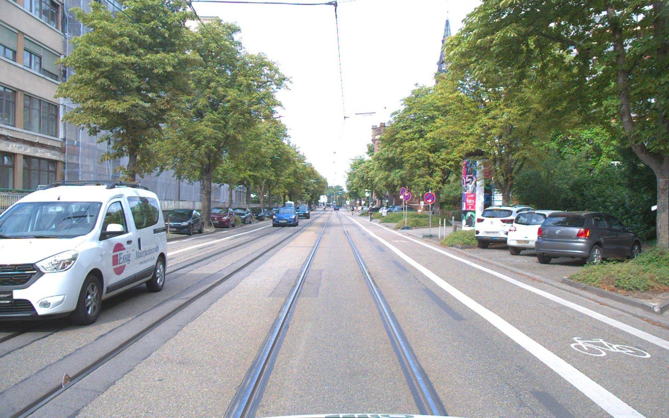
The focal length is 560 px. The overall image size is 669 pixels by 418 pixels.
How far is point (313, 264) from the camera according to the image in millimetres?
15002

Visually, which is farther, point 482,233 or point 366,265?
point 482,233

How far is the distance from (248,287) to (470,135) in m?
20.6

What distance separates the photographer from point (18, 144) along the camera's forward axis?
1526 inches

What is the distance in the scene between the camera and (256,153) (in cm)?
4774

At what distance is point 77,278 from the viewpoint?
283 inches

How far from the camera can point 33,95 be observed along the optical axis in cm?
4040

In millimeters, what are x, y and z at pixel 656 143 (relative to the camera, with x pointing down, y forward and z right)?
(-1390, 13264, 7470)

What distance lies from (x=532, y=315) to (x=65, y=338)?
20.4 ft

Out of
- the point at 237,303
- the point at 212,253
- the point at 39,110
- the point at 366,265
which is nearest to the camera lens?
the point at 237,303

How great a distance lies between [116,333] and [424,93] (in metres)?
40.8

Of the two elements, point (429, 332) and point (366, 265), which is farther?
point (366, 265)

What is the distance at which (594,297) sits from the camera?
10246 mm

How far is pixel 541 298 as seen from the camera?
9922 millimetres

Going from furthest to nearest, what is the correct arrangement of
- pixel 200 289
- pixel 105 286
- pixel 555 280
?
pixel 555 280 > pixel 200 289 > pixel 105 286

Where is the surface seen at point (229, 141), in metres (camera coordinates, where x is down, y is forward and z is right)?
(-4.57, 41.82, -8.20)

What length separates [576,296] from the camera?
10356 mm

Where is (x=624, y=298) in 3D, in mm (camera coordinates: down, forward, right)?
(1501, 9524, 4821)

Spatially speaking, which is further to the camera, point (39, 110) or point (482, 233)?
point (39, 110)

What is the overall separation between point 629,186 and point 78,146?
39553mm

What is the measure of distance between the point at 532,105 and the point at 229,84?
2202 centimetres

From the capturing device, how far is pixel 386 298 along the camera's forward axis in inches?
377

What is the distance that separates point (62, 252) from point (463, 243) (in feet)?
58.3
